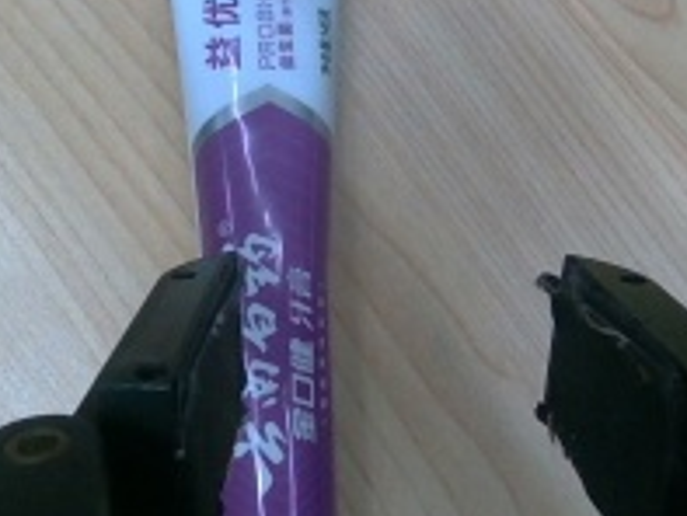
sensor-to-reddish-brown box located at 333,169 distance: not in the image
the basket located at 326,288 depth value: not in view
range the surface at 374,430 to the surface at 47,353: 82 mm
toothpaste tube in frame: true
